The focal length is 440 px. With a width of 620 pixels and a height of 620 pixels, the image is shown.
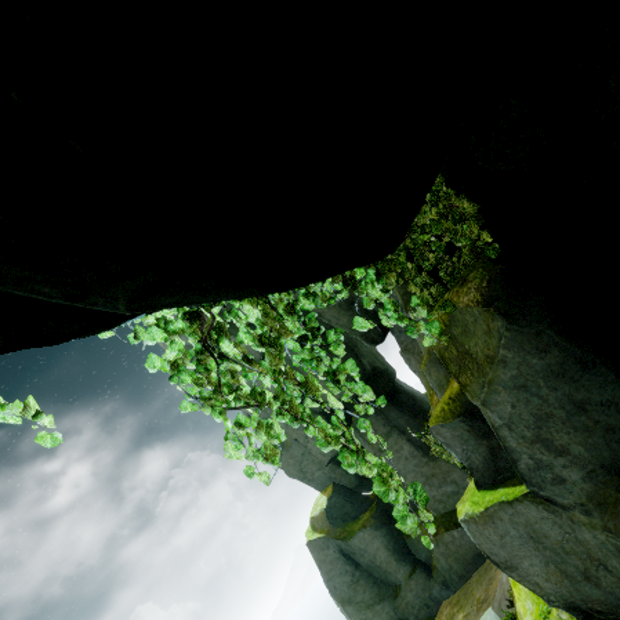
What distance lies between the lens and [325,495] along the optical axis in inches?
768

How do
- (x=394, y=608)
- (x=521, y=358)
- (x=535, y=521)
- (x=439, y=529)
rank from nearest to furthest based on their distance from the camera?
(x=521, y=358) → (x=535, y=521) → (x=439, y=529) → (x=394, y=608)

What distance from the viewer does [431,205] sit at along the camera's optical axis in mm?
5965

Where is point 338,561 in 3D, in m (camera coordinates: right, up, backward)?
(1.17, -10.41, -17.21)

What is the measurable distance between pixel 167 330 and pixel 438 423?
3.49 meters

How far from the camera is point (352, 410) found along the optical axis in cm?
1839

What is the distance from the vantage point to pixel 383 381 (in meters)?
17.7

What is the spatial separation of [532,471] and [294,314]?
3048mm

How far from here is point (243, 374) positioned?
3988 millimetres

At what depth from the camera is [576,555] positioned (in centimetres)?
427

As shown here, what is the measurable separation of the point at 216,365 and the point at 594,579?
4.57 m

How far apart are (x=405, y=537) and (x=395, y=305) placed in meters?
15.4

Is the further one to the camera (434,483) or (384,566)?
(384,566)

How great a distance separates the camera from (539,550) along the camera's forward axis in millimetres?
4600

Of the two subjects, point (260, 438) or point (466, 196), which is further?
point (466, 196)

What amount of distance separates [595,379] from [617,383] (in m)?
0.19

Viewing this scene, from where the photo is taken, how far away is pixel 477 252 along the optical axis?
17.8ft

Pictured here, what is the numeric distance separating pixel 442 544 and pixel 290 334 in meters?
13.7

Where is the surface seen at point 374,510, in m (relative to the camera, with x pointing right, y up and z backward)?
(2.72, -8.49, -17.69)

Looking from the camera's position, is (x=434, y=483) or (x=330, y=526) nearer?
(x=434, y=483)

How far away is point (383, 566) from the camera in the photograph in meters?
16.3

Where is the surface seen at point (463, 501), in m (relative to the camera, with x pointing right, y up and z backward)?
(2.14, -2.69, -5.75)

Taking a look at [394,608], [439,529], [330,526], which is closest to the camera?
[439,529]
